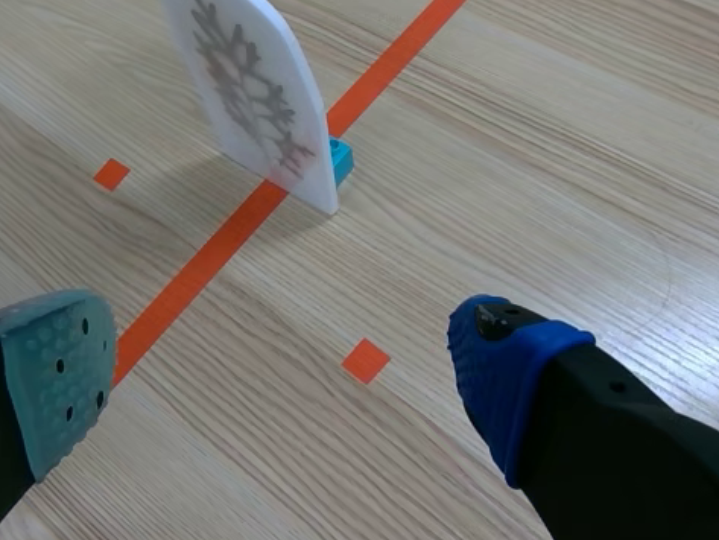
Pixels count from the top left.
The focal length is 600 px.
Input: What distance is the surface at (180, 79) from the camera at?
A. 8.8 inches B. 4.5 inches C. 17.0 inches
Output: C.
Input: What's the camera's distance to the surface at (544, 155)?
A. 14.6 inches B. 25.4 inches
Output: A.
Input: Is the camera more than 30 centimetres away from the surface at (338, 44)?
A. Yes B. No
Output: A.
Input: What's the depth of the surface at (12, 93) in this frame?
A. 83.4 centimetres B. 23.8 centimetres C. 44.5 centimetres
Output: C.
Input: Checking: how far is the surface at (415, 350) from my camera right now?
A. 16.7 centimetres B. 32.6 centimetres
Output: B.
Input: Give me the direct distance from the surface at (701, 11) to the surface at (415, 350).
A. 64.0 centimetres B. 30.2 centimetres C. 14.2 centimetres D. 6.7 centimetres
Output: B.
